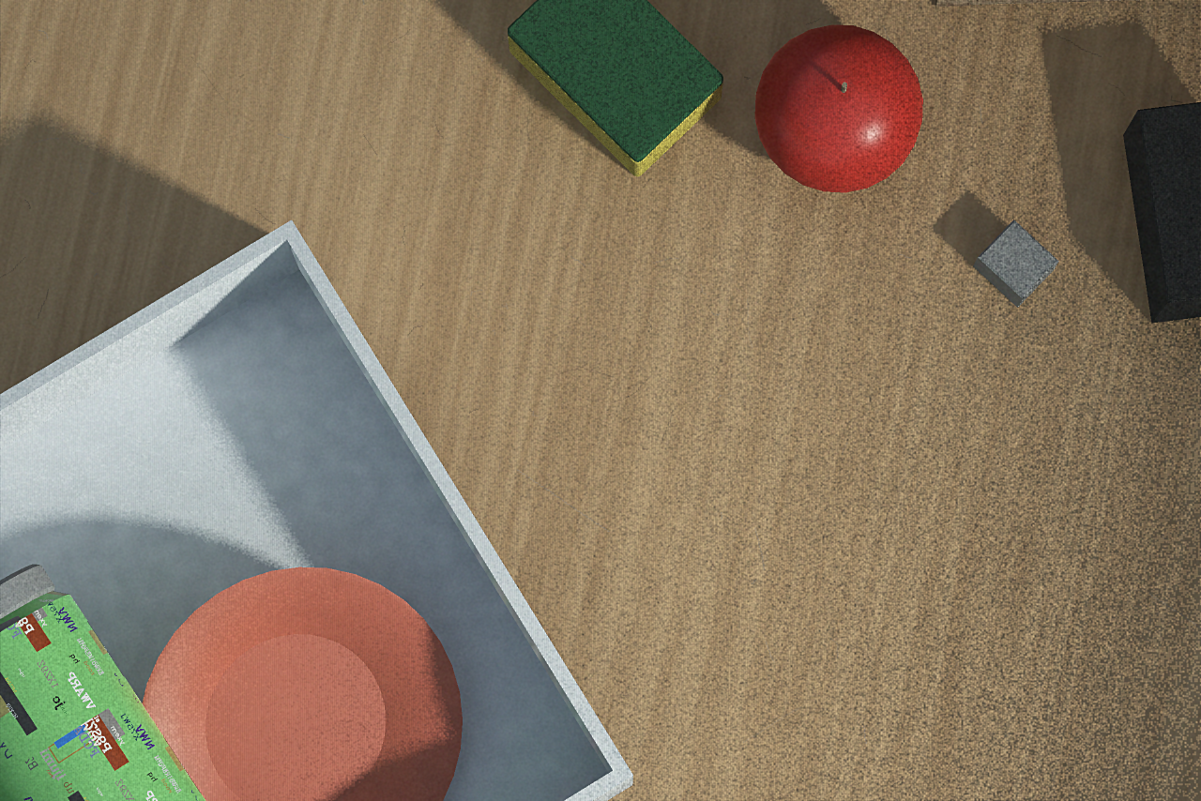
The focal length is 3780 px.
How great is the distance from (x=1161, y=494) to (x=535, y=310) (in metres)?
0.31

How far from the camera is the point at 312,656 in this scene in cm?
175.3

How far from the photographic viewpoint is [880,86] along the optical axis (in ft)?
5.76

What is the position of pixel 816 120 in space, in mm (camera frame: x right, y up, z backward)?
(100, 130, -1754)

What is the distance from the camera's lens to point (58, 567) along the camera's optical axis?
5.872 feet

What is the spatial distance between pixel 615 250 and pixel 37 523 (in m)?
0.30

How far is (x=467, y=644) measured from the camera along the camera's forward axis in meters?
1.78

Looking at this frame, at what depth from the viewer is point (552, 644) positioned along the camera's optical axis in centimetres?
171.1

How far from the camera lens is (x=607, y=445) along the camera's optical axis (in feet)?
5.91

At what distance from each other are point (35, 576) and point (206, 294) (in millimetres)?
164

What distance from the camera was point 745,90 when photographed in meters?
1.83

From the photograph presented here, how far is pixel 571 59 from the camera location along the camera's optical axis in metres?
1.79

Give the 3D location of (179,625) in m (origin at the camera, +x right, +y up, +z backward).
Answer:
(-0.199, -0.106, -1.785)

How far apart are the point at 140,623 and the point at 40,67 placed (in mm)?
276
